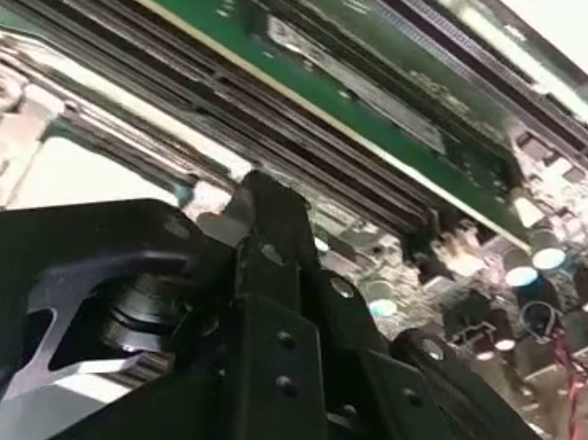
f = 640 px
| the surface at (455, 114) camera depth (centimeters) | 16 |
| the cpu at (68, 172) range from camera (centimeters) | 16 |
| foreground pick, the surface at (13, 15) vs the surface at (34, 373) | surface at (34, 373) |
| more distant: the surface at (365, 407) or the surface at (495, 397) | surface at (495, 397) |
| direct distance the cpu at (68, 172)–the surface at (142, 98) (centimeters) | 3 |
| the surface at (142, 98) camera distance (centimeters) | 16 |
